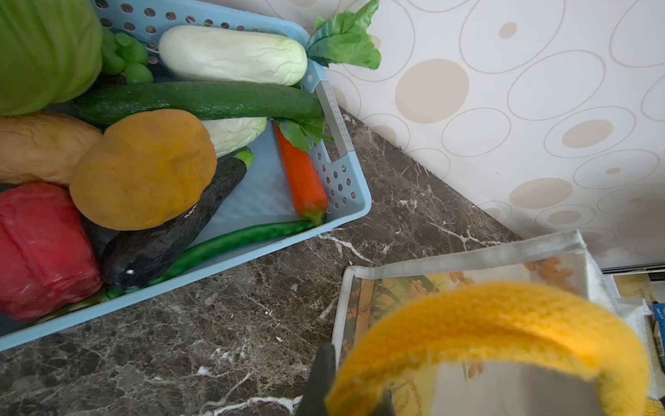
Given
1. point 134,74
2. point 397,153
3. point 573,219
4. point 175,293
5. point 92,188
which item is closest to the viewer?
point 92,188

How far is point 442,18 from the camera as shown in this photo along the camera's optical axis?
0.999ft

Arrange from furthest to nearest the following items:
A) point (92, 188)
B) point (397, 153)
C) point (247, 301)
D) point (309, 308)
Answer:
point (397, 153) > point (309, 308) > point (247, 301) > point (92, 188)

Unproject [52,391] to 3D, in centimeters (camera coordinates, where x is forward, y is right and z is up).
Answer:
(18.2, -18.9, -11.6)

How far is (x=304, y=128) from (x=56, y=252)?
0.212 meters

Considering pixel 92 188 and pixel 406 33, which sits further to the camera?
pixel 406 33

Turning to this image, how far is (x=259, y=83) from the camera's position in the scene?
9.99 inches

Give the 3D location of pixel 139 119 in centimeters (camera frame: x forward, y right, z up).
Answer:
(17.0, -12.2, 5.2)

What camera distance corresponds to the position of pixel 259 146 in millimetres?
309

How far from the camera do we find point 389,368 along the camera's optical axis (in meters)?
0.063

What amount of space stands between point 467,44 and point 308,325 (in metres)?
0.371

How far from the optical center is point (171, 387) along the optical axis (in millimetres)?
213

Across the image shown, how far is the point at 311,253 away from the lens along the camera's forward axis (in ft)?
1.026

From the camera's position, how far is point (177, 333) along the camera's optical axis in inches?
8.86

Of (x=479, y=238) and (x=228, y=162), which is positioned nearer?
(x=228, y=162)

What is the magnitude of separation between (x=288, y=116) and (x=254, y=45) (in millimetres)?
64

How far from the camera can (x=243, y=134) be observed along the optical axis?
0.267m

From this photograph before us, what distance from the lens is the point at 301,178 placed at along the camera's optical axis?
0.288m

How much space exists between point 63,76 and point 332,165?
0.209 m

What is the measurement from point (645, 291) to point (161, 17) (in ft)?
2.835

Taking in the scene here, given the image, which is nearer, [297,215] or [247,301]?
[247,301]

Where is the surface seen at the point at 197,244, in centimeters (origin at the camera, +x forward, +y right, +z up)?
(24.7, -12.6, -3.2)

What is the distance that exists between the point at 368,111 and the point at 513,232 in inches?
18.42
